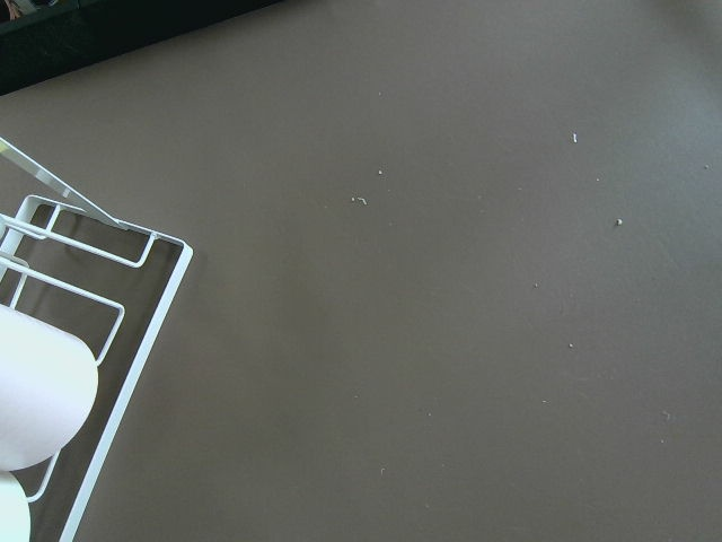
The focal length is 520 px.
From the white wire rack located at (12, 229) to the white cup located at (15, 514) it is 22 cm.
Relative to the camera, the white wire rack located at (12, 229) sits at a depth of 38 cm.
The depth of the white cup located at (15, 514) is 25 cm.
